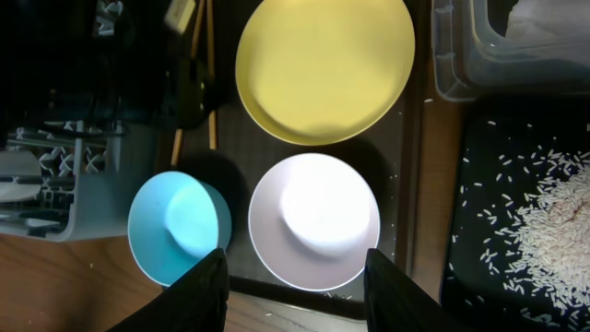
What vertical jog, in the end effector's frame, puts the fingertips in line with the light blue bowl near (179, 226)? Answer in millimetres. 148 millimetres down
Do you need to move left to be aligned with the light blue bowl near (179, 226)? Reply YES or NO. YES
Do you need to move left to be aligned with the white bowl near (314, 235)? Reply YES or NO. NO
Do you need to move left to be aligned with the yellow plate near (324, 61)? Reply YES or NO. NO
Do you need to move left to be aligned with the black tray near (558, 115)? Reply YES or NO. NO
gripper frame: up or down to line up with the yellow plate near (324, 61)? up
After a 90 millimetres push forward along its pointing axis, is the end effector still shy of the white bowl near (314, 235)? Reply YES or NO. YES
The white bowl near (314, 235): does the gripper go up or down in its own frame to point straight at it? down
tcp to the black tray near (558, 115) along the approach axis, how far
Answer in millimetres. 169 millimetres
